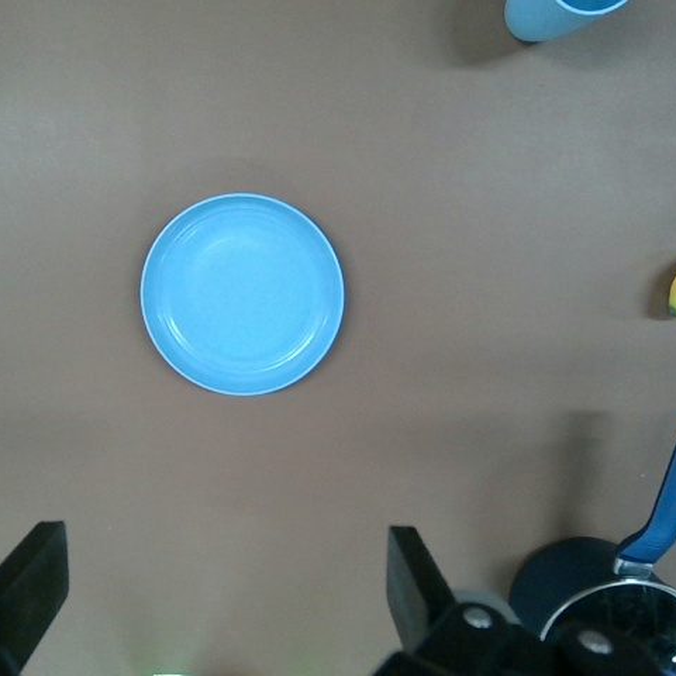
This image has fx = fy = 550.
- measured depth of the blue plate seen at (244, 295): 0.550 meters.
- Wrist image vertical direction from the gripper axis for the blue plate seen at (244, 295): Up.
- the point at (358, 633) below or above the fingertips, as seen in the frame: Below.
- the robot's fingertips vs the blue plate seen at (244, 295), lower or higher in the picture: Lower.
